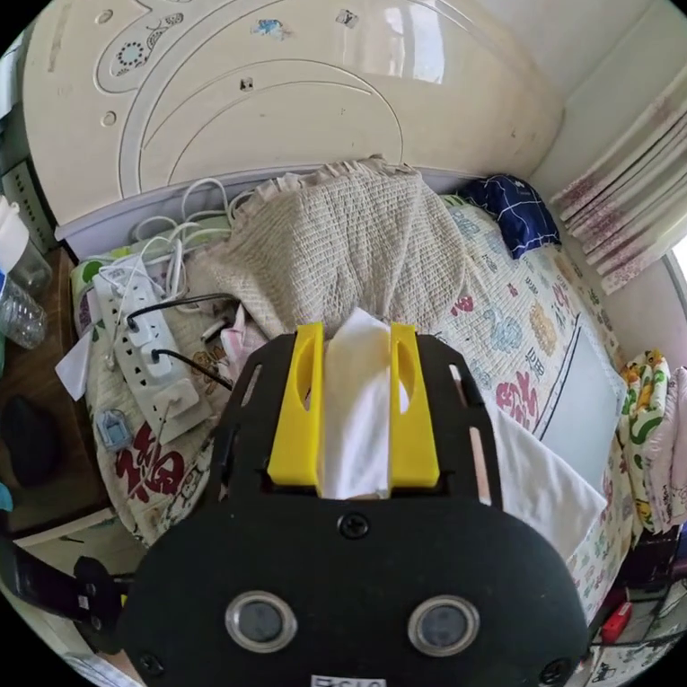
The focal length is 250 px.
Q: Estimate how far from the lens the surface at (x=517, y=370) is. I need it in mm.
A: 685 millimetres
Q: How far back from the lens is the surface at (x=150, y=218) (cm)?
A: 44.5 centimetres
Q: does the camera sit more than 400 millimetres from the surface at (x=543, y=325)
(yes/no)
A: yes
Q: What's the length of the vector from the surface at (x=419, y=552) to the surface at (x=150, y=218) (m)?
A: 0.695 metres
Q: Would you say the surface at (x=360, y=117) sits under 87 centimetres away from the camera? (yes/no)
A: yes
